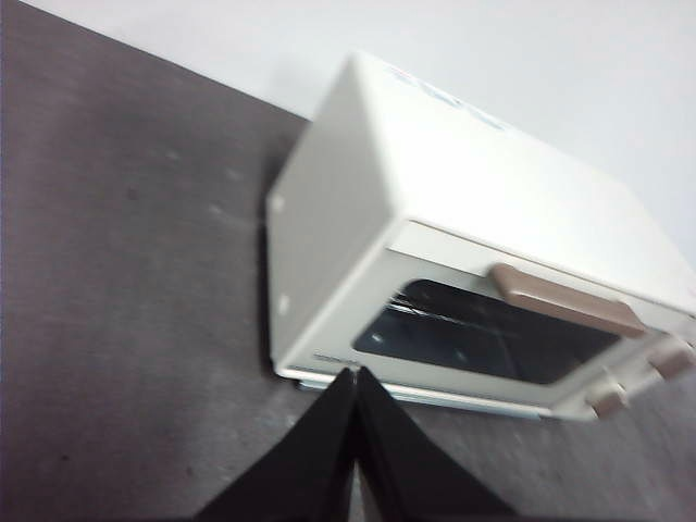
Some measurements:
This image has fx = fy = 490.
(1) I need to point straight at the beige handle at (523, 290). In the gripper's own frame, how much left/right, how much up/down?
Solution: Move 10.0 cm right and 5.0 cm down.
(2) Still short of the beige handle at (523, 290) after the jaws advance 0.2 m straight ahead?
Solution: No.
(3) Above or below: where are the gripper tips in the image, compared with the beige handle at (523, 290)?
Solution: The gripper tips appear below the beige handle at (523, 290) in the image.
